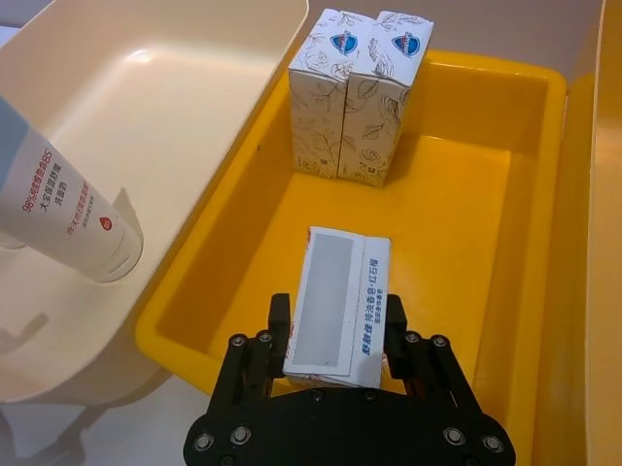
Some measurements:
Between the spot at [17, 130] and the spot at [299, 173], the one that lies farther from the camera is the spot at [299, 173].
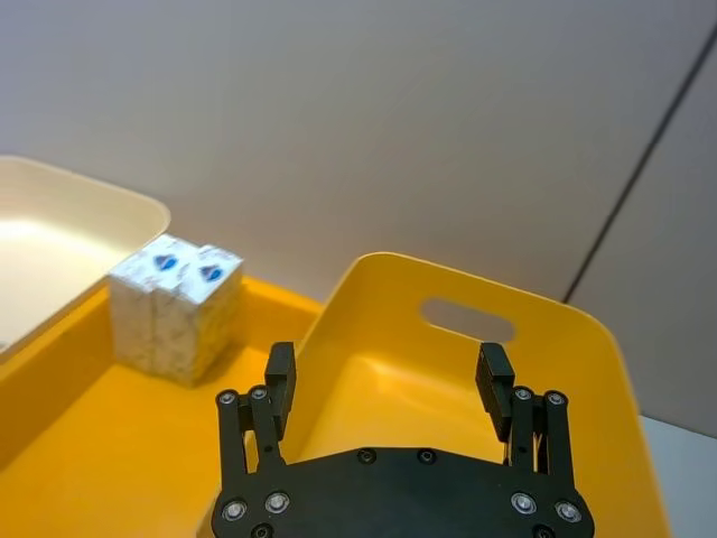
Between the spot at [1, 288] and the spot at [589, 447], the one that lies farther from the camera is the spot at [1, 288].
